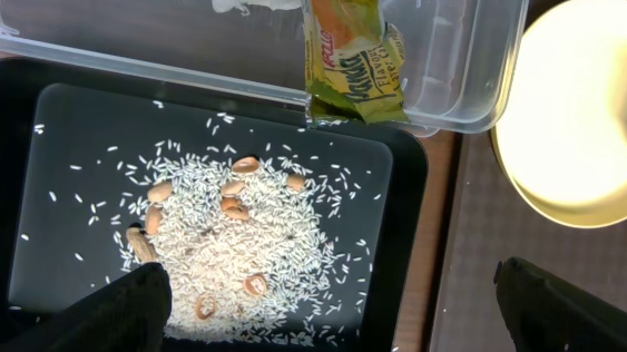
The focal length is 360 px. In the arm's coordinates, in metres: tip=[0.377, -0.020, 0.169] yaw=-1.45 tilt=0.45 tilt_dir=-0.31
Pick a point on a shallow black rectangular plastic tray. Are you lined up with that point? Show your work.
Shallow black rectangular plastic tray: at (13, 79)
Spot straight below the gripper: (281, 186)
Offset right in the image ~ -0.157 m
Offset up in the image ~ 0.069 m
Image right, in the arm's axes = (cos(yaw), sin(yaw)) = (cos(-1.45), sin(-1.45)) = (0.121, -0.993)
Image up, in the arm's axes = (-sin(yaw), cos(yaw)) = (0.993, 0.121)
Move = offset right * image right + offset up * image up = -0.157 * (0.121, -0.993) + 0.069 * (0.993, 0.121) = (0.050, 0.164) m
Target = tip + move = (0.377, -0.020) + (0.050, 0.164) = (0.427, 0.144) m
Length of the move = sqrt(0.050**2 + 0.164**2) = 0.171 m
Lined up (within 0.02 m)? 0.171 >= 0.02, so no
